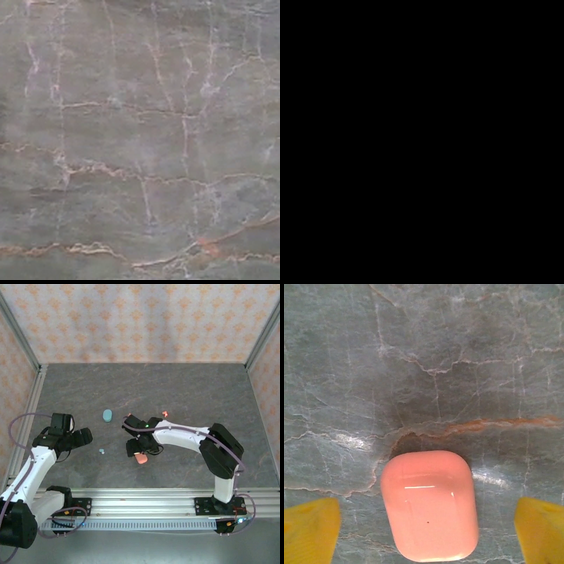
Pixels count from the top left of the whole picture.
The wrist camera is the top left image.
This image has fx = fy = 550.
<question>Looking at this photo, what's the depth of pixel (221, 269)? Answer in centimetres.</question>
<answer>20.2 cm.</answer>
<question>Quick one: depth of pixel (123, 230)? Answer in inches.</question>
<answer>7.5 in.</answer>
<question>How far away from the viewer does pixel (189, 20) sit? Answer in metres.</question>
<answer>0.196 m.</answer>
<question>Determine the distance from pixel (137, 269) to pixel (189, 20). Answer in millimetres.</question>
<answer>89 mm.</answer>
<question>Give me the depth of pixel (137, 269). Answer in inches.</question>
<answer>7.6 in.</answer>
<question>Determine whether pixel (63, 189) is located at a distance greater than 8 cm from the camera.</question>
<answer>Yep.</answer>
